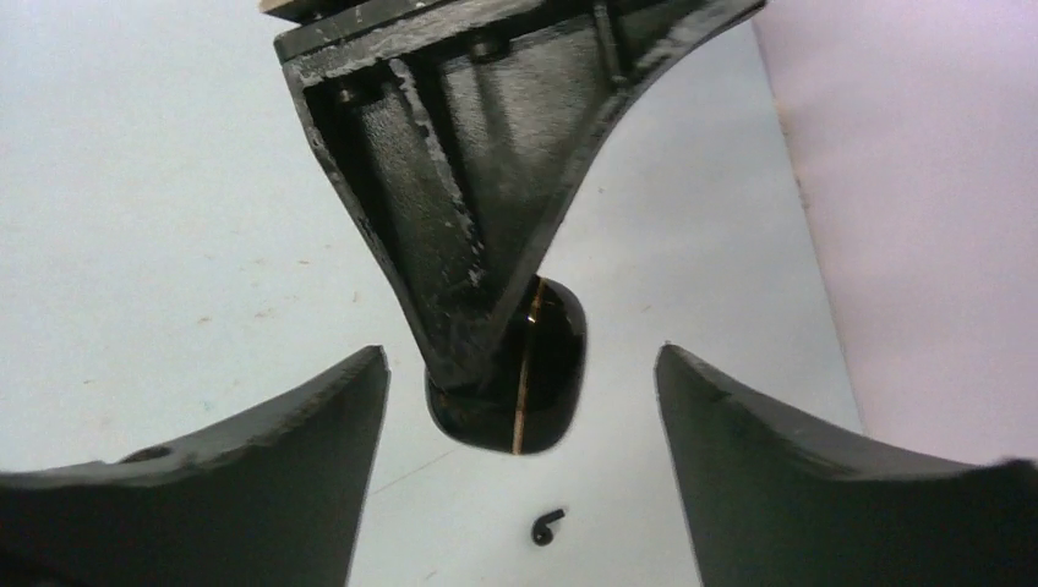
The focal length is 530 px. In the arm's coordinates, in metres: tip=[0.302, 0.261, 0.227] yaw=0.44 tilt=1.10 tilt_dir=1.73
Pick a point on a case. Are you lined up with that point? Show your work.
Case: pixel (557, 355)
Going straight down, the gripper lands at: (521, 356)
Gap right in the image: about 0.002 m
Gap up in the image: about -0.001 m
Image right, in the arm's axes = (cos(yaw), sin(yaw)) = (cos(0.44), sin(0.44)) = (0.905, 0.426)
Image up, in the arm's axes = (-sin(yaw), cos(yaw)) = (-0.426, 0.905)
Move = gap right * image right + gap up * image up = 0.002 * (0.905, 0.426) + (-0.001) * (-0.426, 0.905) = (0.002, 0.000) m
Goal = tip + move = (0.302, 0.261) + (0.002, 0.000) = (0.304, 0.261) m
Distance to move = sqrt(0.002^2 + 0.000^2) = 0.002 m
Lined up (within 0.02 m)? 0.002 < 0.02, so yes
